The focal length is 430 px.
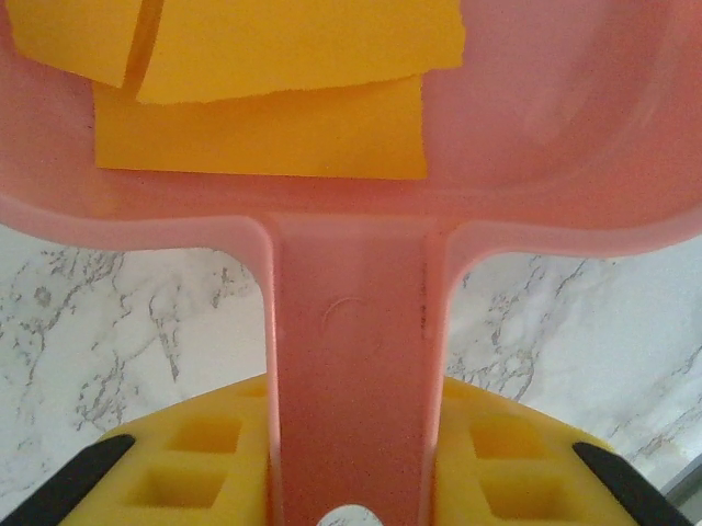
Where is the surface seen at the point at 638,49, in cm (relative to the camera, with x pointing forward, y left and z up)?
(9.6, -6.6, 4.8)

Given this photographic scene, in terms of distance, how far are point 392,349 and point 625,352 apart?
4.50 inches

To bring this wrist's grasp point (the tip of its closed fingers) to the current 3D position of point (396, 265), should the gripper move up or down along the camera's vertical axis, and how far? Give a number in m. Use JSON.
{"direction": "up", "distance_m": 0.029}

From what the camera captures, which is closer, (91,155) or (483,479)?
(483,479)

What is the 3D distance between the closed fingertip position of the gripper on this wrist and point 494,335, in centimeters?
5.8

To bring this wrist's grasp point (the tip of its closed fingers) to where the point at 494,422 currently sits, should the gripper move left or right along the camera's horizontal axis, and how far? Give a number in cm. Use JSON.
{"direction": "right", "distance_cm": 2.4}

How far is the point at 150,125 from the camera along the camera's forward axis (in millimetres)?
85

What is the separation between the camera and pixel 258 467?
0.065 meters

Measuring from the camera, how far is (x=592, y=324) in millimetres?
135

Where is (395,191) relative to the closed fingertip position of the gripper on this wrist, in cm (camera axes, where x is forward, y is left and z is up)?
(0.2, -0.9, 4.5)

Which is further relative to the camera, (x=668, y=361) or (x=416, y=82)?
(x=668, y=361)

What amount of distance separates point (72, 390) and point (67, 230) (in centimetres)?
8.7

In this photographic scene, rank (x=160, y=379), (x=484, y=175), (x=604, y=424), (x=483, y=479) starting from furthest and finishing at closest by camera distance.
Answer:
1. (x=604, y=424)
2. (x=160, y=379)
3. (x=484, y=175)
4. (x=483, y=479)

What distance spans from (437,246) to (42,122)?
0.078 m

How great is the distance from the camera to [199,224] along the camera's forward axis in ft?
0.201

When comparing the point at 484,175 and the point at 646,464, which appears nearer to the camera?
the point at 484,175

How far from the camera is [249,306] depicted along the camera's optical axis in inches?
4.68

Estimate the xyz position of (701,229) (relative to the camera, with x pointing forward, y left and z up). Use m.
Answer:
(0.064, -0.053, 0.005)

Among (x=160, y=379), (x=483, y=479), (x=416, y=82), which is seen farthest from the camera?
(x=160, y=379)

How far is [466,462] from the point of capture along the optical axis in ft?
0.211

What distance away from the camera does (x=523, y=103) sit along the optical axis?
3.98 inches

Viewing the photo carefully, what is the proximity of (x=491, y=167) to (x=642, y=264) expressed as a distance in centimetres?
6.2

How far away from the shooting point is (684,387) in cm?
15.2

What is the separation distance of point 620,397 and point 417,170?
4.80 inches

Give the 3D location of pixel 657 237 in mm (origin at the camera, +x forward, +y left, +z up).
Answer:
(63, -46, 4)

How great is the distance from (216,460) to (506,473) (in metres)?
0.043

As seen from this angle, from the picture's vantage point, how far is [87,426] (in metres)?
0.131
